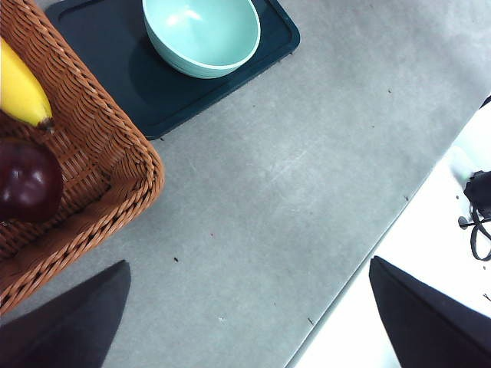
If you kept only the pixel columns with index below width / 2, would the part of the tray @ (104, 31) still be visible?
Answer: yes
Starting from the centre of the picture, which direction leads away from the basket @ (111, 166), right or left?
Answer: right
